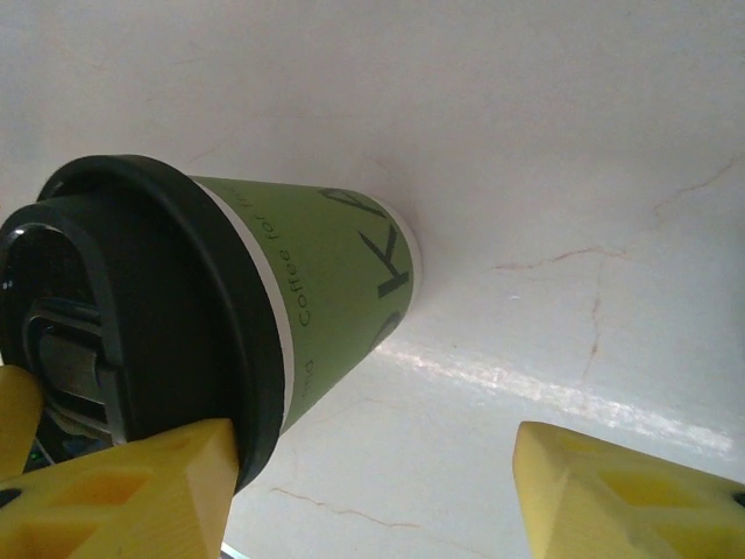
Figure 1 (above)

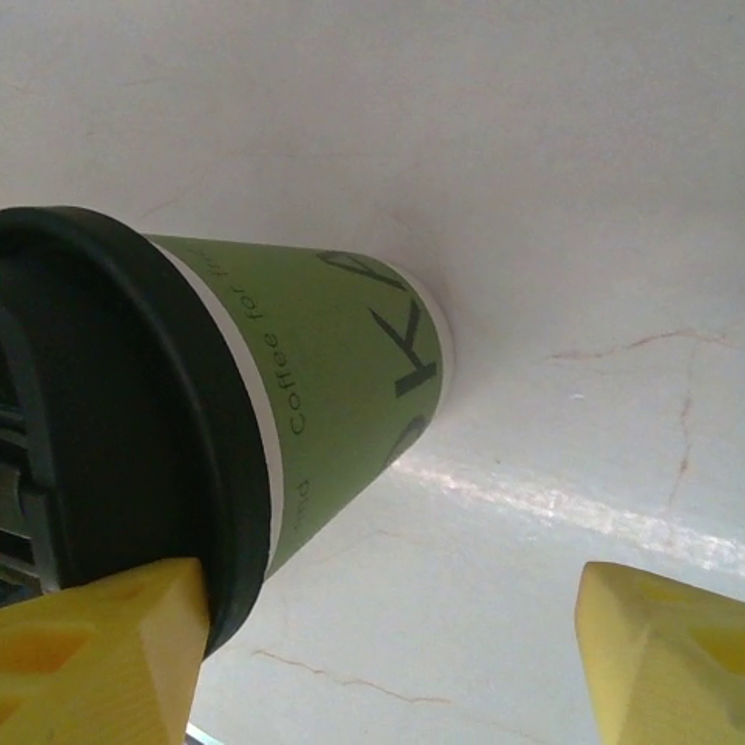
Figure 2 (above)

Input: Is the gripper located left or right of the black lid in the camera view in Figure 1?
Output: right
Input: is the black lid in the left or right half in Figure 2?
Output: left
